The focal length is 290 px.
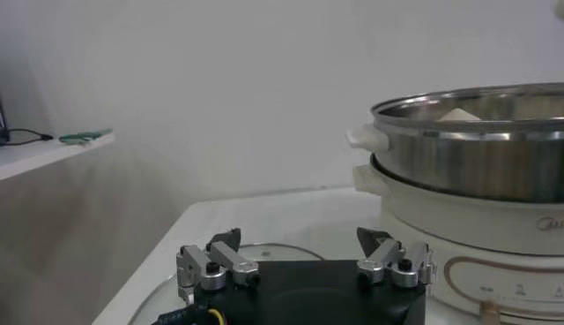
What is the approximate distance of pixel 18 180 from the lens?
0.750m

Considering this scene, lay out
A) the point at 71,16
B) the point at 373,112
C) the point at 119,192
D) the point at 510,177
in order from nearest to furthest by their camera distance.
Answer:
the point at 510,177
the point at 373,112
the point at 71,16
the point at 119,192

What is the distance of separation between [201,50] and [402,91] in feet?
1.494

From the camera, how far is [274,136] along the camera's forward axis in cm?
68.9

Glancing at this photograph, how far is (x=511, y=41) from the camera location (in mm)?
604

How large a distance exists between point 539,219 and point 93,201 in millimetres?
892

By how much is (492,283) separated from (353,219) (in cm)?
28.4

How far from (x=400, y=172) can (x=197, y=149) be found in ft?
1.680

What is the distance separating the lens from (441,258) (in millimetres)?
310

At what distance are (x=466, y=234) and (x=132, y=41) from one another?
71.3cm

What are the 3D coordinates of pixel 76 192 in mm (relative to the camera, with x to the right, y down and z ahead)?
(-550, 70, 755)

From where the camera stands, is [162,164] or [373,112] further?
[162,164]

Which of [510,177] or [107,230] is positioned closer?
[510,177]

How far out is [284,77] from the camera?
25.44 inches

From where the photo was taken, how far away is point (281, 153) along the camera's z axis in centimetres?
70.1

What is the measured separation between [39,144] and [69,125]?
163 mm

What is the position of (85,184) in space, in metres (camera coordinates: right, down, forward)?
(-0.518, 0.049, 0.747)

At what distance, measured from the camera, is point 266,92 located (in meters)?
0.658

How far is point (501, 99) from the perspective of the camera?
17.26 inches

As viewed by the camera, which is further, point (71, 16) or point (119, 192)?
point (119, 192)

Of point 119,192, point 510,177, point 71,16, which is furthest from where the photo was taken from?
point 119,192

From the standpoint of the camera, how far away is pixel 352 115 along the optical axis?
66.6 cm

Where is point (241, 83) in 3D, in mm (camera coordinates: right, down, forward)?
(-97, -184, 654)
